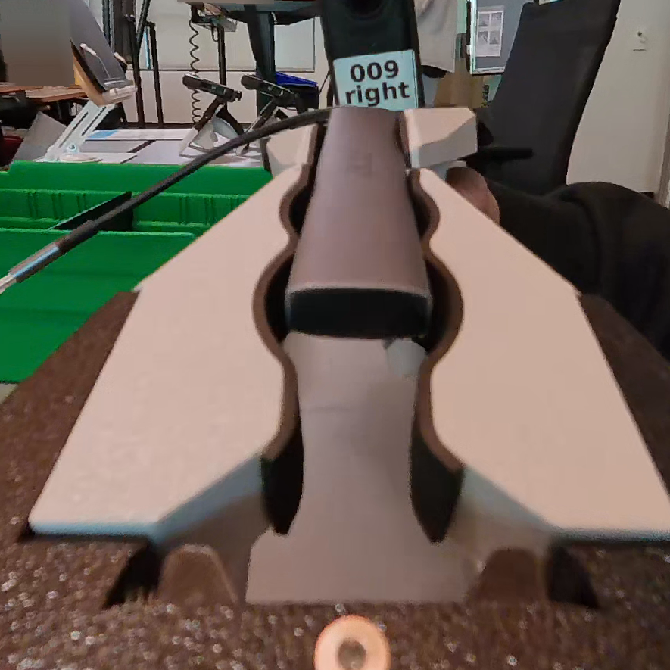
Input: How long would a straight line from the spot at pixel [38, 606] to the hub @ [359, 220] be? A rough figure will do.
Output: 3in
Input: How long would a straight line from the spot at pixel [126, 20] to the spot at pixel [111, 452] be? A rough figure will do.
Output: 97in
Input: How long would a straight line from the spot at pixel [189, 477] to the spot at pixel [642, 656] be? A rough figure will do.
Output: 2in
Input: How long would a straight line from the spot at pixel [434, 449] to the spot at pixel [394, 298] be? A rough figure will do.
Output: 1in
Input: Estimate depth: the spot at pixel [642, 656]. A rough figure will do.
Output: 2in
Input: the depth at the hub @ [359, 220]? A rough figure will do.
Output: 4in
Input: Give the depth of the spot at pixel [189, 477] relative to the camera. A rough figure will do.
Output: 3in
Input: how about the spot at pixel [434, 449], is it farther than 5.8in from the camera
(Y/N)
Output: N
